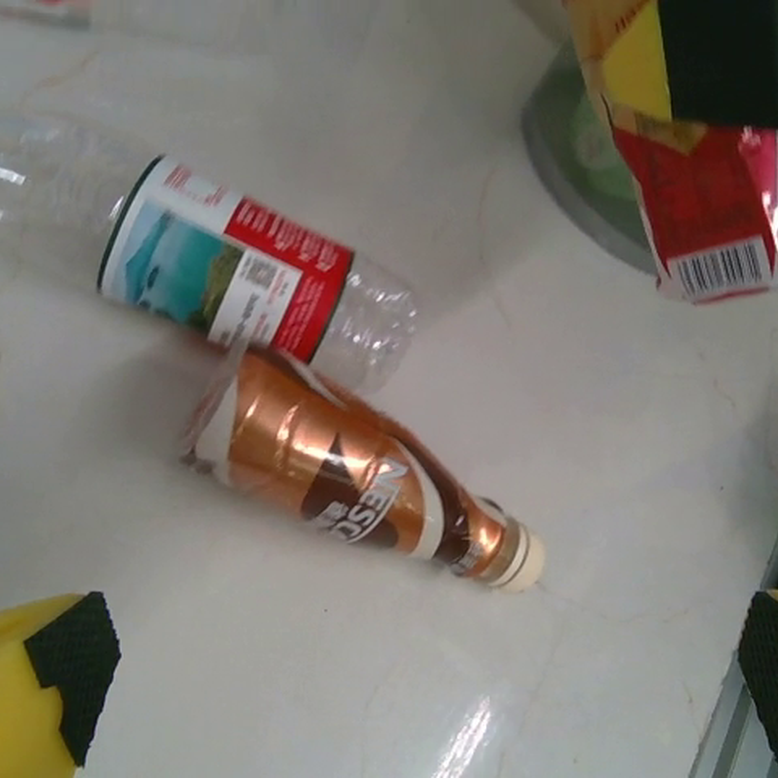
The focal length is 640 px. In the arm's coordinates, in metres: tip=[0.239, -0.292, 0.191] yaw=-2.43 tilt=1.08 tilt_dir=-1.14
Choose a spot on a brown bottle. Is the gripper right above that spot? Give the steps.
Brown bottle: at (347, 482)
Where the gripper would land: (206, 720)
Gap right in the picture ≈ 0.028 m
Gap up in the picture ≈ 0.076 m
Picture right, in the arm's axes = (cos(yaw), sin(yaw)) = (cos(-2.43), sin(-2.43)) = (-0.757, -0.653)
Picture up, in the arm's axes = (-sin(yaw), cos(yaw)) = (0.653, -0.757)
Move = gap right * picture right + gap up * picture up = 0.028 * (-0.757, -0.653) + 0.076 * (0.653, -0.757) = (0.028, -0.076) m
Goal = tip + move = (0.239, -0.292) + (0.028, -0.076) = (0.267, -0.368) m
Distance to move = sqrt(0.028^2 + (-0.076)^2) = 0.081 m
Lined up (within 0.02 m)? 0.081 >= 0.02, so no
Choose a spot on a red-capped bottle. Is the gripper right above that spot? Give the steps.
Red-capped bottle: at (243, 268)
Where the gripper would land: (206, 720)
Gap right in the picture ≈ -0.021 m (measured in the arm's xy plane; from this camera angle, the point appears right of the landing spot)
Gap up in the picture ≈ 0.158 m
Picture right, in the arm's axes = (cos(yaw), sin(yaw)) = (cos(-2.43), sin(-2.43)) = (-0.757, -0.653)
Picture up, in the arm's axes = (-sin(yaw), cos(yaw)) = (0.653, -0.757)
Move = gap right * picture right + gap up * picture up = -0.021 * (-0.757, -0.653) + 0.158 * (0.653, -0.757) = (0.119, -0.106) m
Goal = tip + move = (0.239, -0.292) + (0.119, -0.106) = (0.358, -0.398) m
Distance to move = sqrt(0.119^2 + (-0.106)^2) = 0.159 m
Lined up (within 0.02 m)? 0.159 >= 0.02, so no
